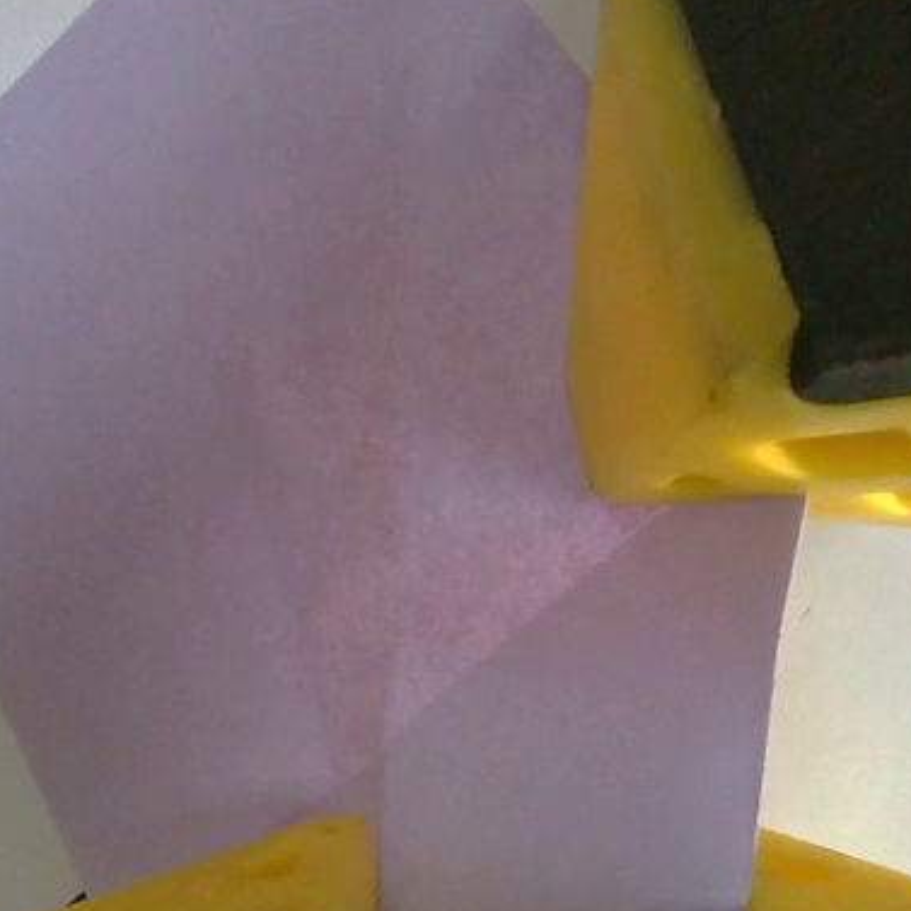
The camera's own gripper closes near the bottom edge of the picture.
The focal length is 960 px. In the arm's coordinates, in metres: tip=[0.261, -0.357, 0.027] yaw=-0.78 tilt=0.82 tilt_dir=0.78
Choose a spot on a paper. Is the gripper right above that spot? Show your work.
Paper: pixel (199, 344)
Going straight down, the gripper lands at: (528, 869)
Gap right in the picture ≈ -0.043 m
Gap up in the picture ≈ 0.064 m
Picture right, in the arm's axes = (cos(yaw), sin(yaw)) = (cos(-0.78), sin(-0.78)) = (0.711, -0.703)
Picture up, in the arm's axes = (-sin(yaw), cos(yaw)) = (0.703, 0.711)
Move = gap right × picture right + gap up × picture up = -0.043 × (0.711, -0.703) + 0.064 × (0.703, 0.711) = (0.014, 0.076) m
Goal = tip + move = (0.261, -0.357) + (0.014, 0.076) = (0.275, -0.281) m
Distance to move = √(0.014² + 0.076²) = 0.077 m
Lined up (within 0.02 m)? 0.077 ≥ 0.02, so no
